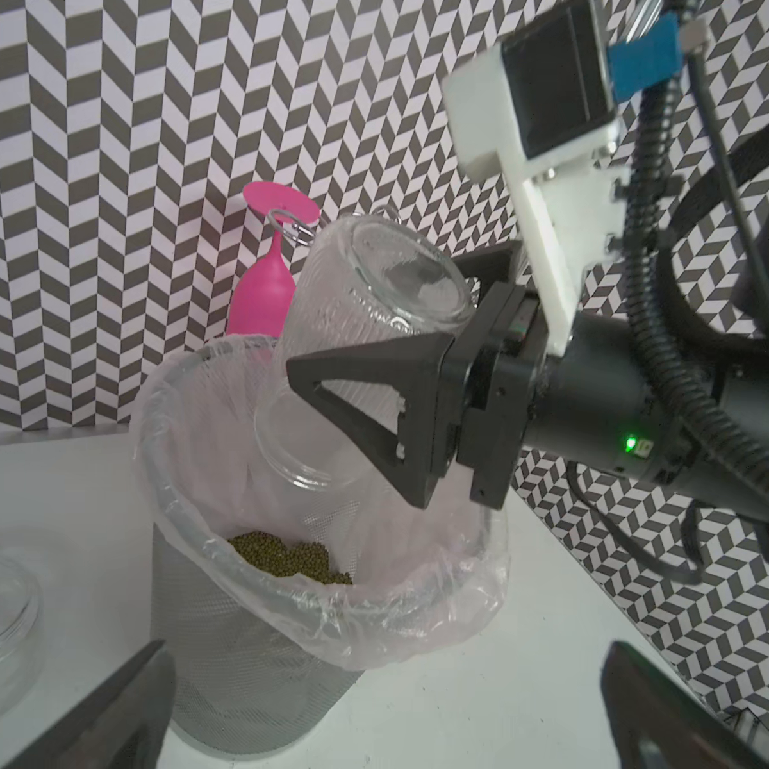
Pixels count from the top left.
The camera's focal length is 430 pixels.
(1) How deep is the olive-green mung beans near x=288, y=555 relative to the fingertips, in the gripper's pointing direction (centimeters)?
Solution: 26.3 centimeters
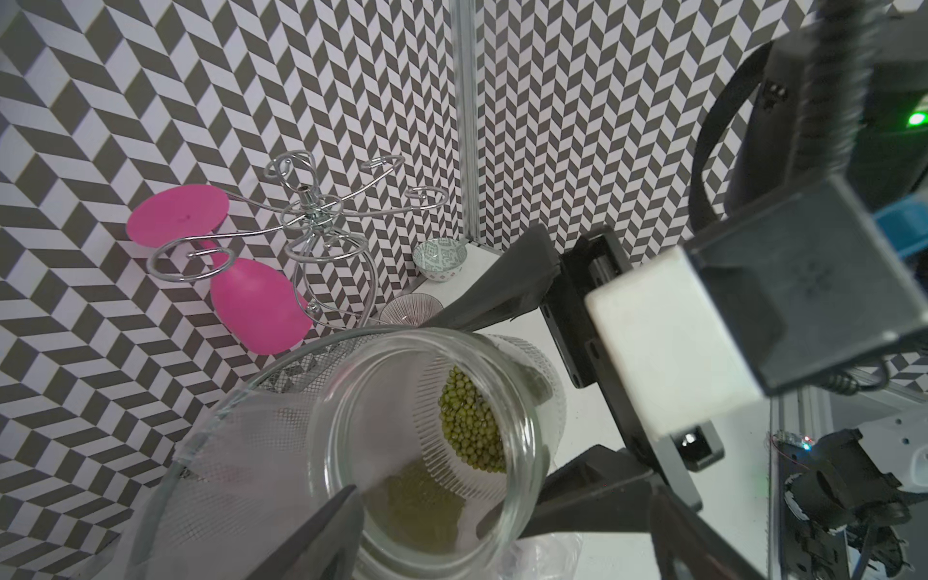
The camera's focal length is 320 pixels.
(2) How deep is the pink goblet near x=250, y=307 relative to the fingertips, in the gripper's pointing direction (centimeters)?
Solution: 23.8 centimeters
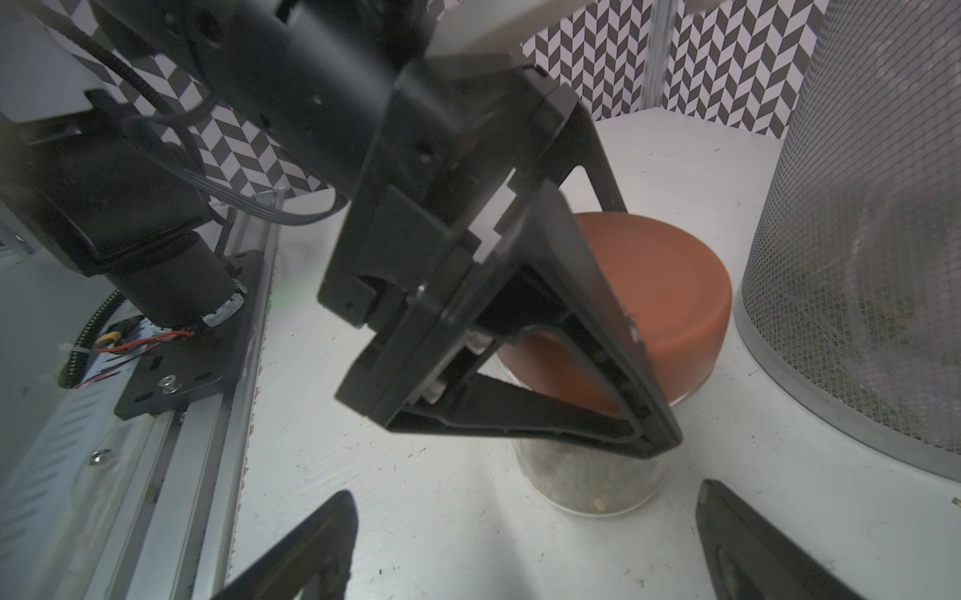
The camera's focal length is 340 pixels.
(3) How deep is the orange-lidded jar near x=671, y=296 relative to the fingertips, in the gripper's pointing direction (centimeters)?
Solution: 3.1 centimeters
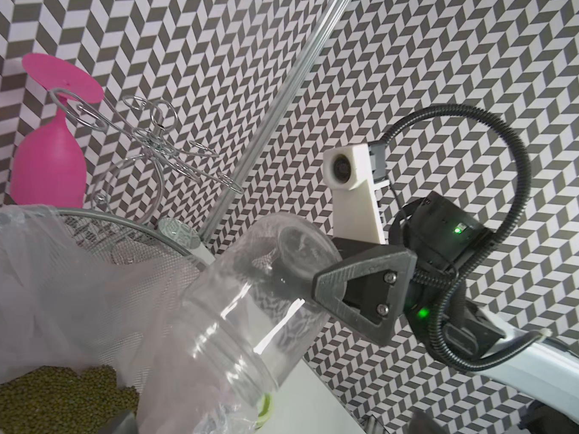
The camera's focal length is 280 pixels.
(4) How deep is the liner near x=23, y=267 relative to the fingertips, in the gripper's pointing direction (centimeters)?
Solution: 15.8 centimeters
